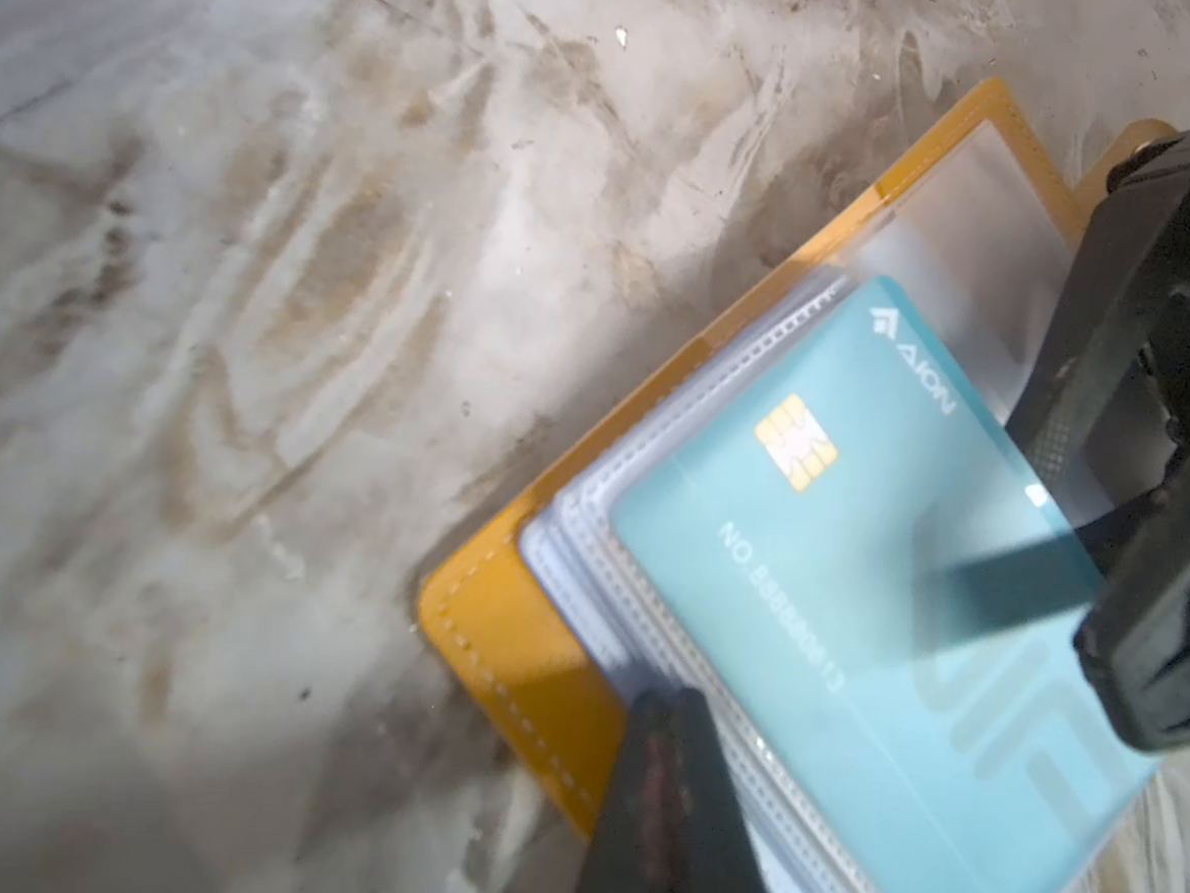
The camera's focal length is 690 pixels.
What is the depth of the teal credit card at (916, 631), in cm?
10.0
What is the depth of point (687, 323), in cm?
12.7
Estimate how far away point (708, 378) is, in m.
0.103
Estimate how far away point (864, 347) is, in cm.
10.1
